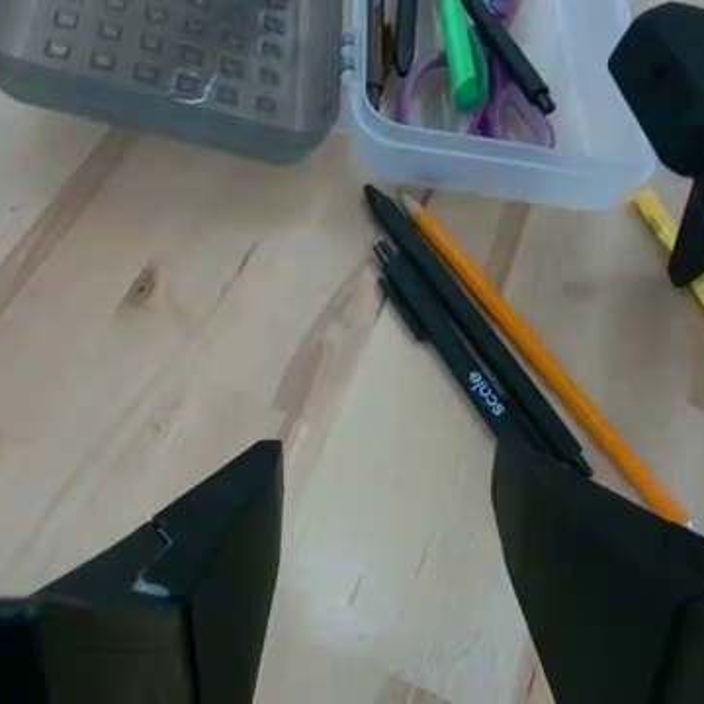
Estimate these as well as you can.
Input: In image coordinates where y increases downward, which object has the smaller y value: the green pen at column 464, row 49 or the orange pencil at column 503, row 313?
Output: The green pen
Input: If this photo were mirrored left to right, would the orange pencil at column 503, row 313 end up on the left half?
Output: Yes
Input: Which answer, left or right, is the mistaken side of the gripper where the dark pencil at column 542, row 419 sits in the camera view?
Output: Left
